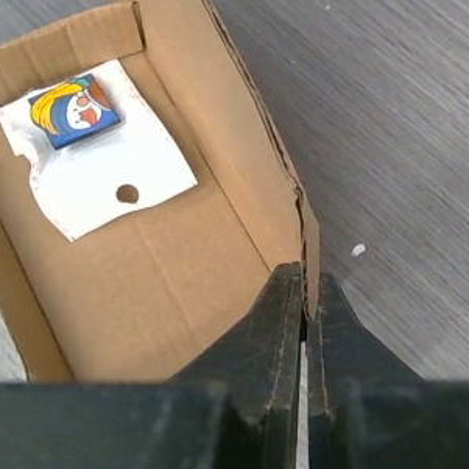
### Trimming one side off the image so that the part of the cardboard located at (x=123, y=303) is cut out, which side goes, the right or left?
left

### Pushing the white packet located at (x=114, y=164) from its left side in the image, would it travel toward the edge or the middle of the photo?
the middle

